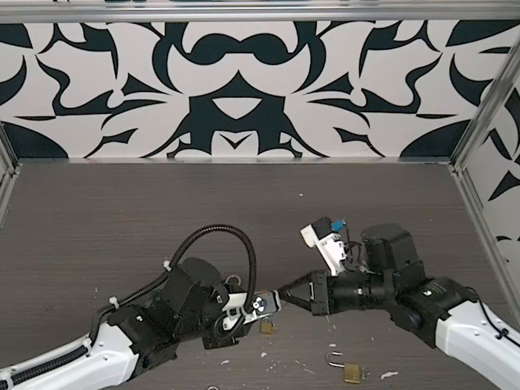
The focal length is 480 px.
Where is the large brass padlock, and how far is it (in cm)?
(352, 372), 88.2 cm
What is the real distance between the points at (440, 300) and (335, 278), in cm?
15.8
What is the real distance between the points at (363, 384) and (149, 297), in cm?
47.6
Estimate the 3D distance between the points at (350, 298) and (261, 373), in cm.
29.1
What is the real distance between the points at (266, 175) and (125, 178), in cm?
37.4
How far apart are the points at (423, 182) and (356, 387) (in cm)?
62.8
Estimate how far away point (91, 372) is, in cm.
52.6
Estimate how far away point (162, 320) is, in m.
0.636
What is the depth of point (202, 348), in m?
0.918
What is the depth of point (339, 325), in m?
0.954
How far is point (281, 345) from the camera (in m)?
0.929
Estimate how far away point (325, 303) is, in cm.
68.9
